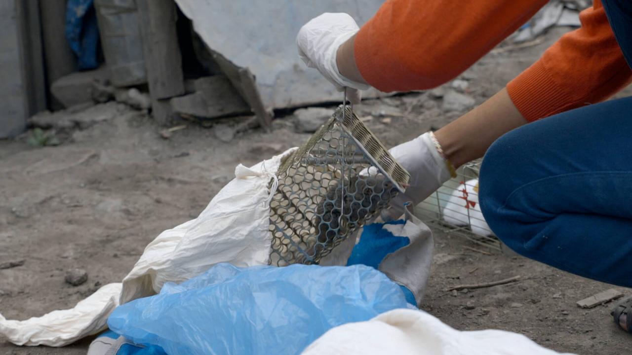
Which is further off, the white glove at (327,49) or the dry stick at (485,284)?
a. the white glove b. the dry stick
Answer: b.
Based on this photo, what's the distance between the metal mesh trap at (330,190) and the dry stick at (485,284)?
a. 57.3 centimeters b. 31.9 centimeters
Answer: b.
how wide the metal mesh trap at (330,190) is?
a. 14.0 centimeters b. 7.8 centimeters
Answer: a.
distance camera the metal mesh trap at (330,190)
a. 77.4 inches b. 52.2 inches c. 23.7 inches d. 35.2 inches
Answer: b.
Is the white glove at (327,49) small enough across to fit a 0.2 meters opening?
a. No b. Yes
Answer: b.
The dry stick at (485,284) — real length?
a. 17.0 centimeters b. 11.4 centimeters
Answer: b.
